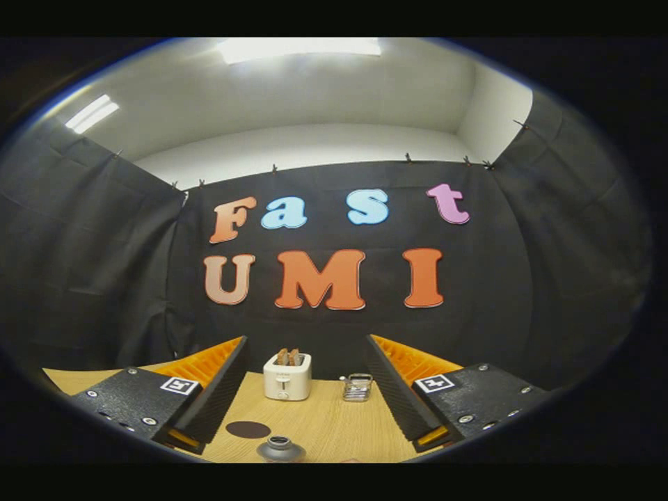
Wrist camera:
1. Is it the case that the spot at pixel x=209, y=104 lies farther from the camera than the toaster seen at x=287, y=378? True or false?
True
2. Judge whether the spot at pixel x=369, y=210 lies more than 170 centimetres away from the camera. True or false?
False
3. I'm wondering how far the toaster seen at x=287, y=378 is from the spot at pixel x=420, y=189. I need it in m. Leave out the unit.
1.101
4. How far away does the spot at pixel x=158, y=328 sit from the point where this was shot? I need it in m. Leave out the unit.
0.857
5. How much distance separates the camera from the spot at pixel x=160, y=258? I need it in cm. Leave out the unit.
99.7
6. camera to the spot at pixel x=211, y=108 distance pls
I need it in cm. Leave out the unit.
146.9
